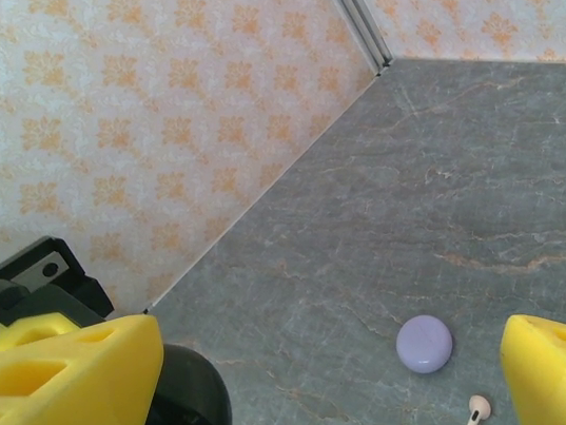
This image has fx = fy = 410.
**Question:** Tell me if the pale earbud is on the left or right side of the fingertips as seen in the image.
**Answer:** right

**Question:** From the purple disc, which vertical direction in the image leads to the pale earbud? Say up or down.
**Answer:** down

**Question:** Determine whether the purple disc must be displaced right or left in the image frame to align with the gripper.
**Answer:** left

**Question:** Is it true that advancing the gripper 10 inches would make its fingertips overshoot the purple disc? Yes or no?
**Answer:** yes

